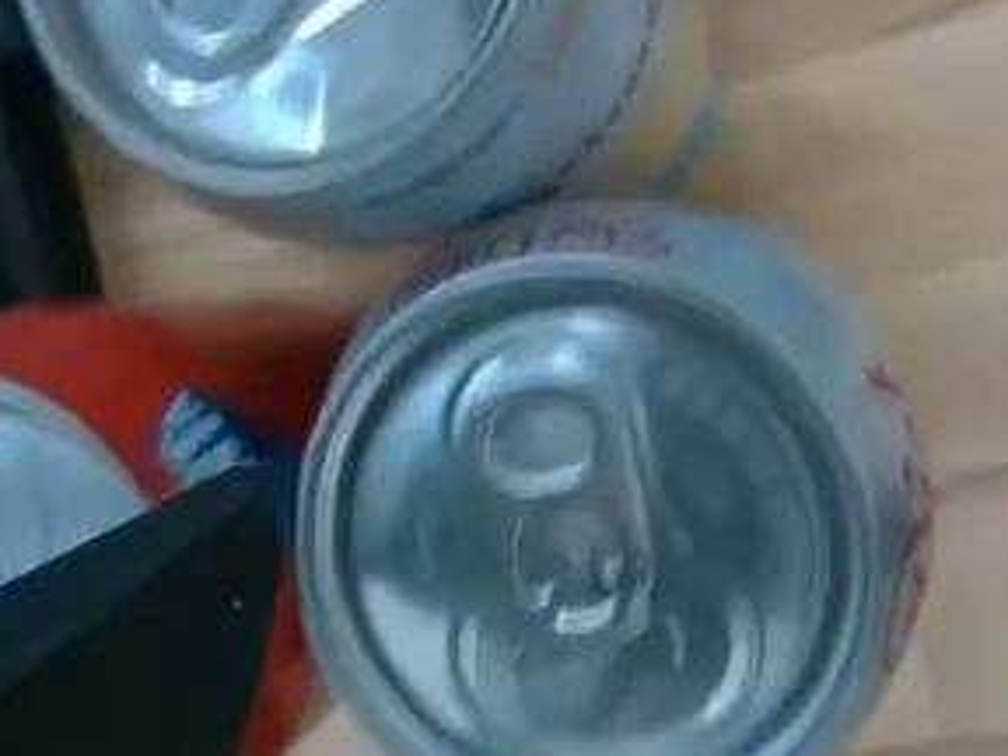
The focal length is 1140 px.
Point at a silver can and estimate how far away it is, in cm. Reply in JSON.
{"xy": [617, 519], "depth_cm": 10.3}
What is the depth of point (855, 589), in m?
0.100
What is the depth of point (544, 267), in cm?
10.3
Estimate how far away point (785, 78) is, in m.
0.212
